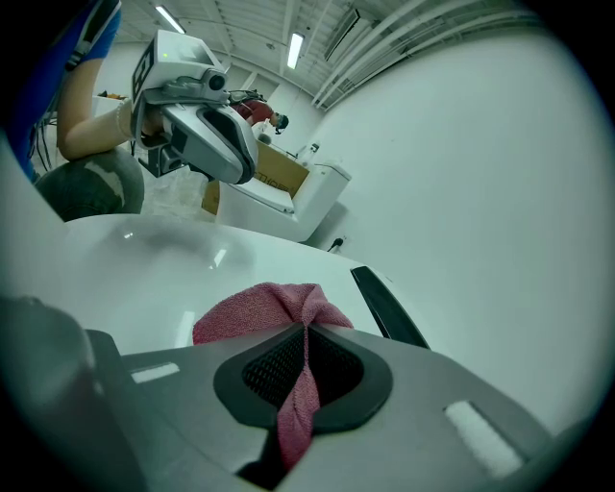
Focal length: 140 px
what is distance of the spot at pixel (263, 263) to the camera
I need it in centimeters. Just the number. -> 17.9
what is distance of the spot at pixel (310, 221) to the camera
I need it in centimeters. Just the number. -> 73.6
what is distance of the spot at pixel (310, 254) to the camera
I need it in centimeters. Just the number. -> 25.2
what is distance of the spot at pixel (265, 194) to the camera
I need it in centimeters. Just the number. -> 68.5
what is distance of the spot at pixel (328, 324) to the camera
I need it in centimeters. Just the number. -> 10.8
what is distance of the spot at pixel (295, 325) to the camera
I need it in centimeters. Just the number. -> 10.6
